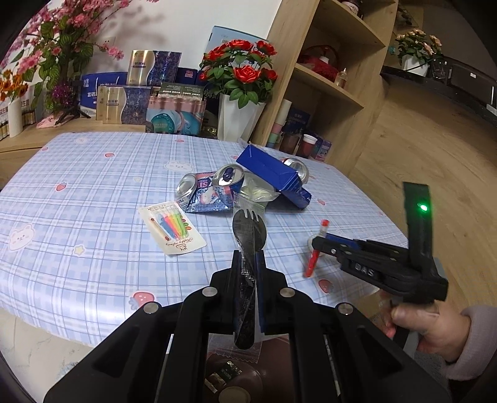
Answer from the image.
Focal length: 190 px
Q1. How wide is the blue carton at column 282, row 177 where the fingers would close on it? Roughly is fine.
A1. 4 centimeters

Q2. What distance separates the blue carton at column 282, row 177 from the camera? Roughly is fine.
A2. 30 centimeters

